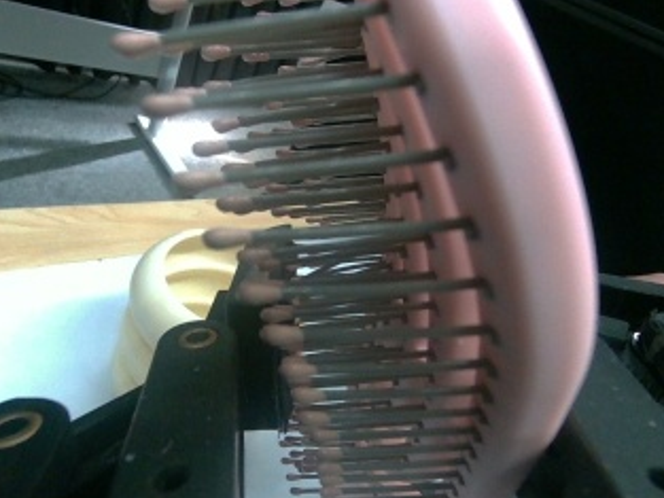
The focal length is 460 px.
[request] For this image, is the surface at (x=15, y=119) less than 100 cm away from the camera?
A. Yes
B. No
[reply] B
[request] Judge whether the pink brush at (x=508, y=238) lies more than 2 cm away from the camera.
A. Yes
B. No
[reply] A
[request] Distance of the surface at (x=22, y=159) from the lens?
A. 279.6 cm
B. 572.7 cm
C. 1173.3 cm
D. 136.5 cm
[reply] D
[request] What's the camera's distance to the surface at (x=525, y=117)?
A. 4.7 cm
B. 1.5 cm
C. 2.6 cm
D. 8.4 cm
[reply] A
[request] How far back from the lens is the surface at (x=130, y=107)?
A. 189.9 cm
B. 88.5 cm
[reply] A
[request] So which is further, the surface at (x=582, y=30) or the surface at (x=412, y=306)?
A. the surface at (x=412, y=306)
B. the surface at (x=582, y=30)
[reply] B
[request] Range to the surface at (x=18, y=310)?
A. 57.0 cm
B. 28.9 cm
C. 14.6 cm
D. 112.6 cm
[reply] B
